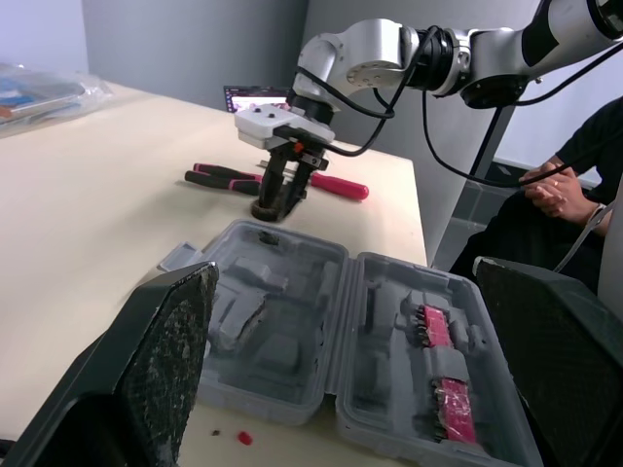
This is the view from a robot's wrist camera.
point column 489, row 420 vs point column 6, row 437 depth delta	48 millimetres
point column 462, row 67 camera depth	377 millimetres
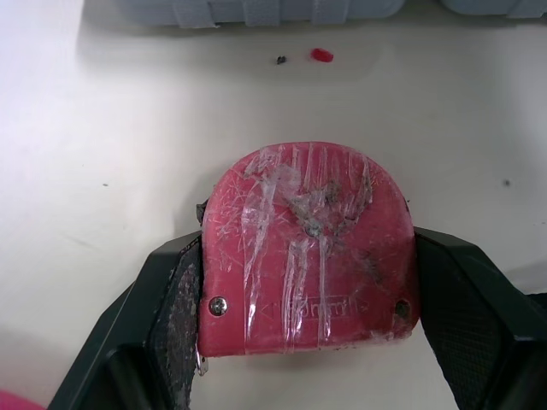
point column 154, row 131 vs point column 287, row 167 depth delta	25 millimetres
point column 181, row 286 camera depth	73 millimetres
